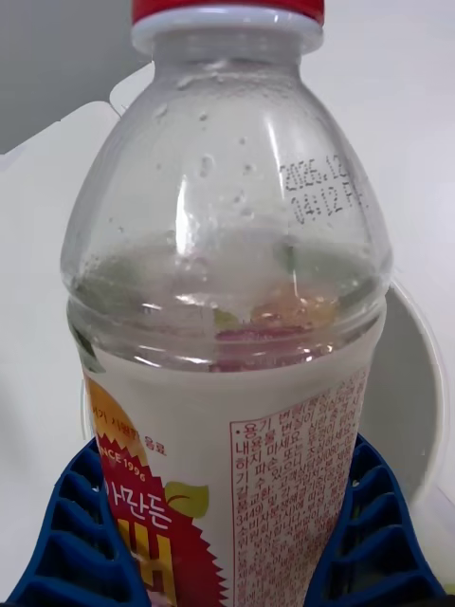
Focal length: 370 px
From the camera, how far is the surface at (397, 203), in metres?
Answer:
0.483 metres
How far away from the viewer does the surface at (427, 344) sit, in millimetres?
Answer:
209 millimetres
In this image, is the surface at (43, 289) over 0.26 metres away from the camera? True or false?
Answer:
True
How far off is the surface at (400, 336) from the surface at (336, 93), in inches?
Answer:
19.2 inches
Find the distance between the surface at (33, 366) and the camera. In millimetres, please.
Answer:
479 millimetres
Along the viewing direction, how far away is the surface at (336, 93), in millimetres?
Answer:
567 millimetres
